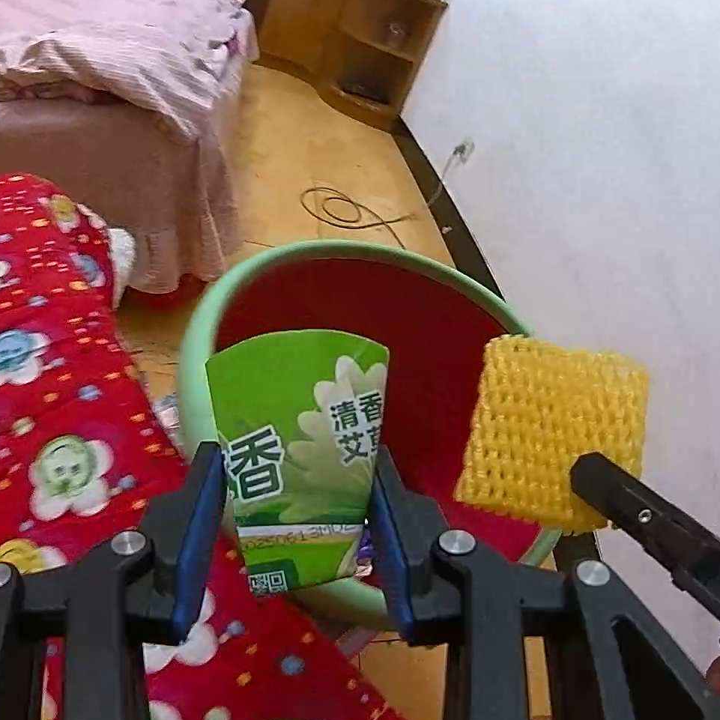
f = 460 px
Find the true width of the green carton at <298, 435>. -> 3.6 centimeters
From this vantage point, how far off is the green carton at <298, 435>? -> 10.4 centimeters
